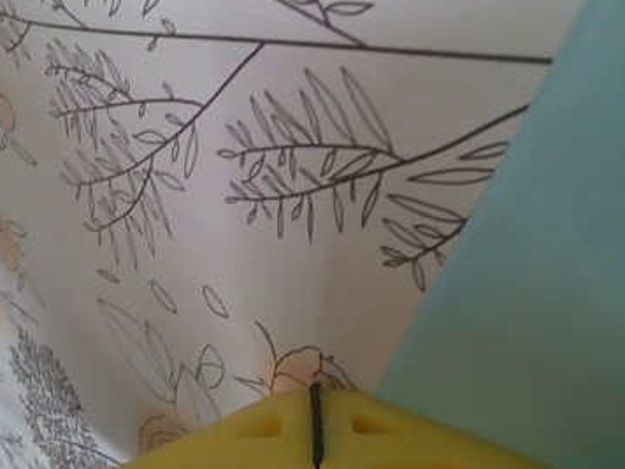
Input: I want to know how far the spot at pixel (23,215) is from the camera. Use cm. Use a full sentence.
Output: The estimated depth of the spot at pixel (23,215) from the camera is 15.4 cm.
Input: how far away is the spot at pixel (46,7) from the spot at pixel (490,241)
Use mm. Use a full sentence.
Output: distance from the spot at pixel (490,241) to the spot at pixel (46,7) is roughly 88 mm
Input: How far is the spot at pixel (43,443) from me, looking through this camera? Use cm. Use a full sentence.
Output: In camera coordinates, the spot at pixel (43,443) has a depth of 20.5 cm.
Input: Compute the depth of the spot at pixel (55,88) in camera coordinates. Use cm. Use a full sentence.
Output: The z-distance from the camera to the spot at pixel (55,88) is 12.2 cm.
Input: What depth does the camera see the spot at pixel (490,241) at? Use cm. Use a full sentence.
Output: The camera is separated from the spot at pixel (490,241) by 6.6 cm.
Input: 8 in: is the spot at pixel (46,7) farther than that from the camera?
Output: no
